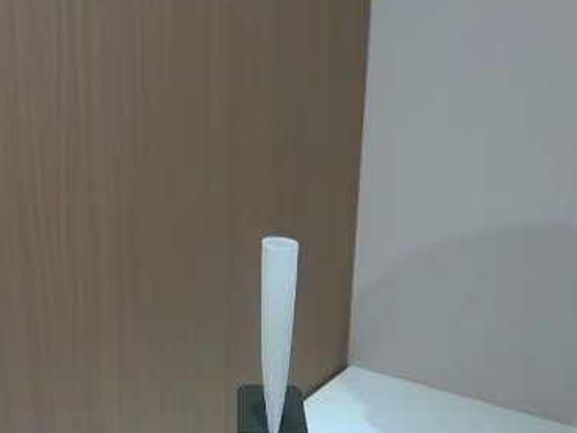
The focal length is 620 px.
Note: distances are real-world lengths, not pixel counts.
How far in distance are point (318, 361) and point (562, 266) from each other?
0.307 m

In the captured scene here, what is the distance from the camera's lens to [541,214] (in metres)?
0.697

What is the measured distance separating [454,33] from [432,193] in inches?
7.06

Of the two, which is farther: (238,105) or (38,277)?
(238,105)

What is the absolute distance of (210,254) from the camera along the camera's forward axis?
0.556 metres

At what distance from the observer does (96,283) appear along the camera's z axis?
441 mm

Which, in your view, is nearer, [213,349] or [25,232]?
[25,232]

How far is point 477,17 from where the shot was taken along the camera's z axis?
0.695 m

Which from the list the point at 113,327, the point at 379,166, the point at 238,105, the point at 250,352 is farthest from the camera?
the point at 379,166

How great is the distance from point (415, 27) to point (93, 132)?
1.455 ft

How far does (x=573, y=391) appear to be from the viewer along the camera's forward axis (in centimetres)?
71.1

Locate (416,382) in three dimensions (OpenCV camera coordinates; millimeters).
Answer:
(168, 219, 808)

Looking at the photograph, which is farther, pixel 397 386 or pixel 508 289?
pixel 397 386

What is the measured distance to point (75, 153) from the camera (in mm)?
410

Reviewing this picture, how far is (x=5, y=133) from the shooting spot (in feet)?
1.188

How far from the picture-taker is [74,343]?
430mm

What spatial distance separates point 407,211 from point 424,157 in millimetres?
70

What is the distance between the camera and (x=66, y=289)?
0.418m

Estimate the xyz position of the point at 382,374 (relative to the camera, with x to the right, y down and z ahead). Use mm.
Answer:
(127, 215, 831)

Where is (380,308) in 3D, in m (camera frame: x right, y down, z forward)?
(0.121, 0.123, 0.816)

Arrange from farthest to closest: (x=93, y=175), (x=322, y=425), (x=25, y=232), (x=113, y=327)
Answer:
(x=322, y=425) > (x=113, y=327) > (x=93, y=175) > (x=25, y=232)

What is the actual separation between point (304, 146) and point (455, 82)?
19.2 cm

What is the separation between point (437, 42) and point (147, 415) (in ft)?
1.669
